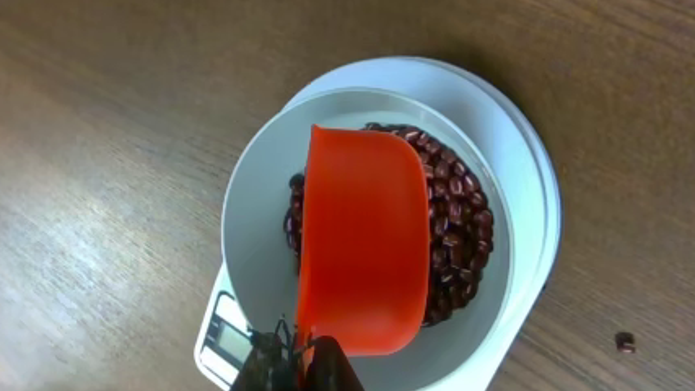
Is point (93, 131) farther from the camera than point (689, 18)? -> yes
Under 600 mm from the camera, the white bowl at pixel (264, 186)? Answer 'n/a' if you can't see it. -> yes
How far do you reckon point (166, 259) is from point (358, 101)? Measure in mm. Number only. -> 204
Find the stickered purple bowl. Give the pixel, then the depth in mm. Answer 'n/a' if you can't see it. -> n/a
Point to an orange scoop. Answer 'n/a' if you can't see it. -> (360, 238)
